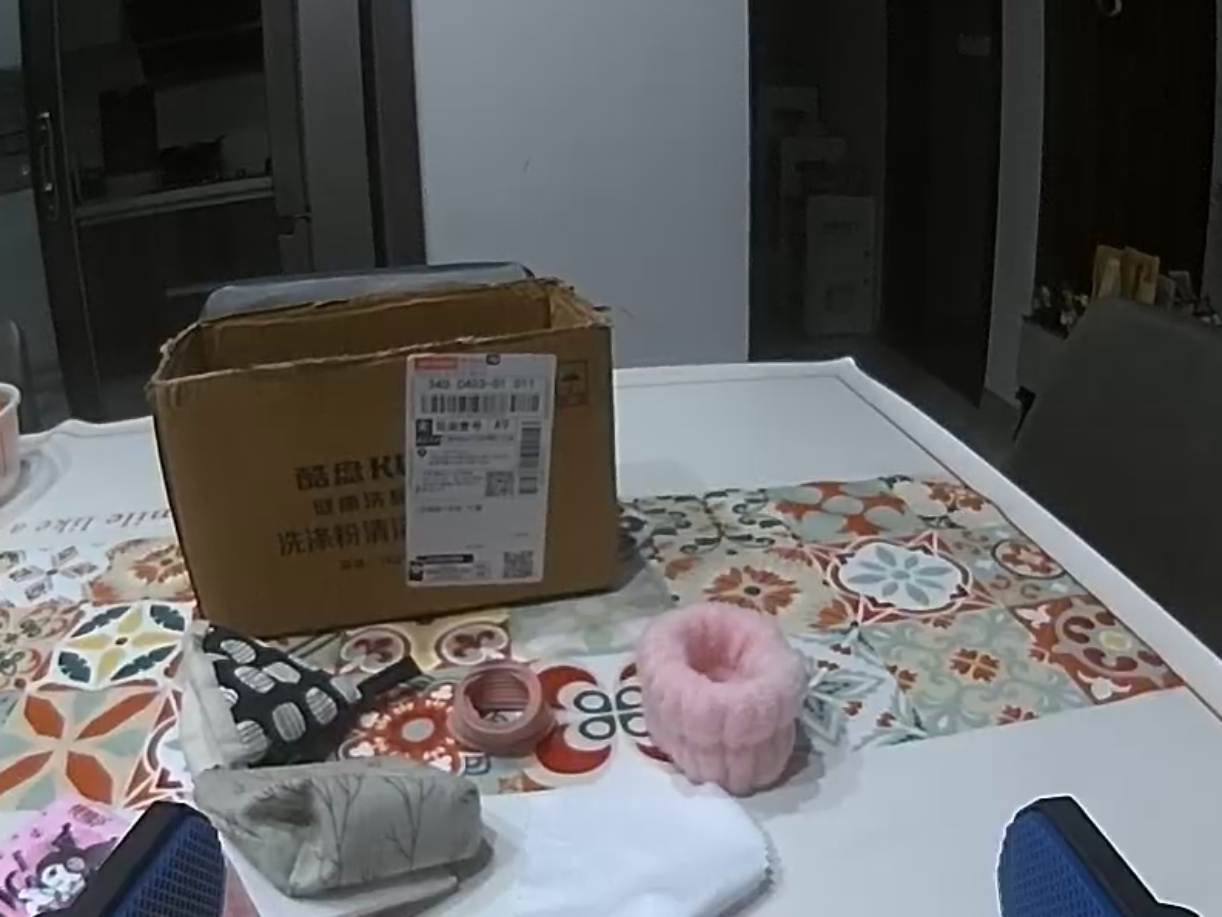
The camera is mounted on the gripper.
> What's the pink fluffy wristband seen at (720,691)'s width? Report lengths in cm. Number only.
6.4
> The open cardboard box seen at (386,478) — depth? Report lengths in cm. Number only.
46.4
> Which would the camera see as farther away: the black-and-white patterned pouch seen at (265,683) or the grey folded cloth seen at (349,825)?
black-and-white patterned pouch
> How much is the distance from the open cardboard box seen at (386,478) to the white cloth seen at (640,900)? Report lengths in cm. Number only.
24.8
